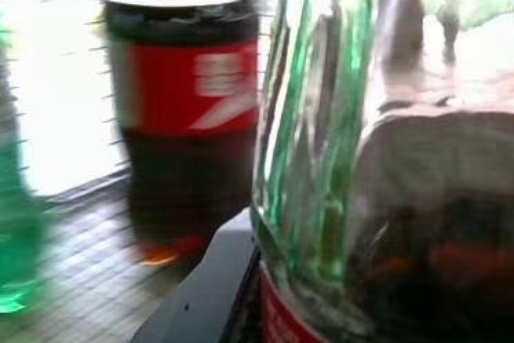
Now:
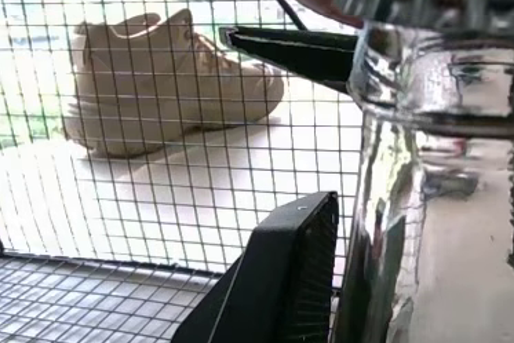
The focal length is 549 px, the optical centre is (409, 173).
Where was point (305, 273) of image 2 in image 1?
on the gripper
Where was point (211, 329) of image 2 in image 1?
on the gripper
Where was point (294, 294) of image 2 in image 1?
on the gripper
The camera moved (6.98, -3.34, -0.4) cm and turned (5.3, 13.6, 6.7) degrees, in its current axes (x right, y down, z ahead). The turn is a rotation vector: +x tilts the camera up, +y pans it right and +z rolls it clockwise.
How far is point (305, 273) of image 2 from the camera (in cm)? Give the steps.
Match in image 1: it moves with the camera, so can't triangulate
Depth ≈ 7.2 cm
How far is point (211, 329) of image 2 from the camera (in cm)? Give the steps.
Match in image 1: it moves with the camera, so can't triangulate
Depth ≈ 6.4 cm
